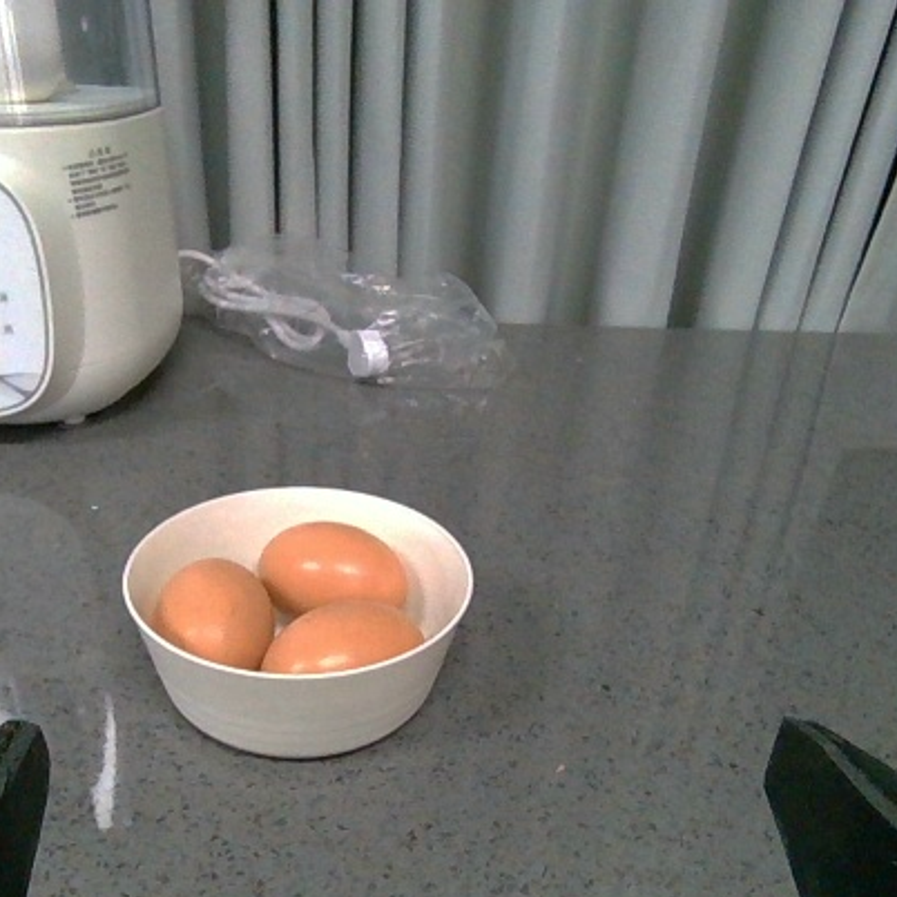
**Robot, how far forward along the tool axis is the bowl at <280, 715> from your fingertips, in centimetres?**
13.1 cm

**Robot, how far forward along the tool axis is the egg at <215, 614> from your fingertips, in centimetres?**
16.7 cm

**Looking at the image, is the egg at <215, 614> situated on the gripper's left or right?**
left

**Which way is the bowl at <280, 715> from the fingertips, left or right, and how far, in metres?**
left by 0.020 m

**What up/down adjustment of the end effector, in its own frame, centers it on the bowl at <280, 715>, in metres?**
down by 0.109 m

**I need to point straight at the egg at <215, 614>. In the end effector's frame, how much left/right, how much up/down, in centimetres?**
left by 4.2 cm, then down by 9.6 cm

